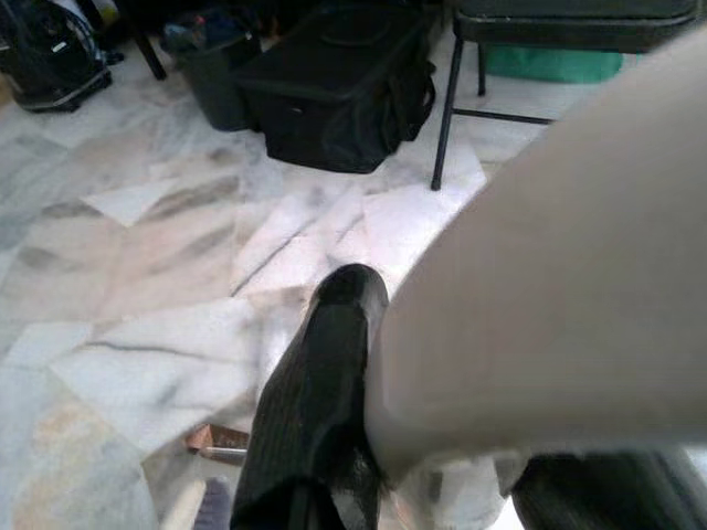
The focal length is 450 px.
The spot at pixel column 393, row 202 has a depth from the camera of 1018 mm.
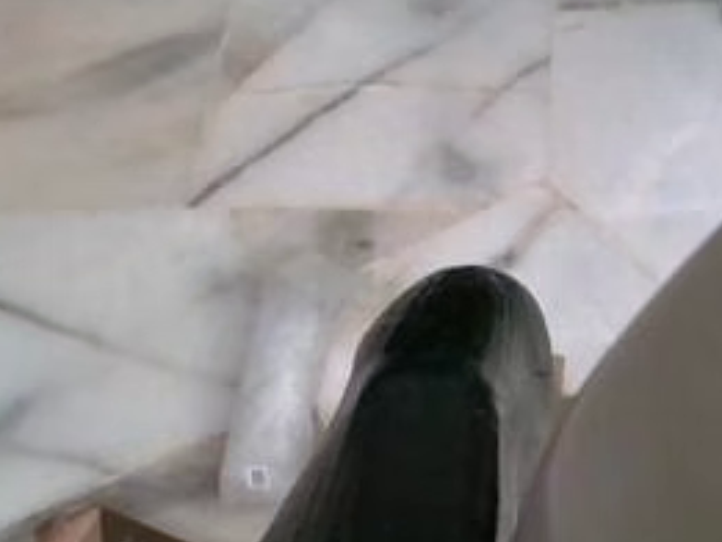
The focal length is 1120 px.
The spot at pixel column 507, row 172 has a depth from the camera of 920 mm.
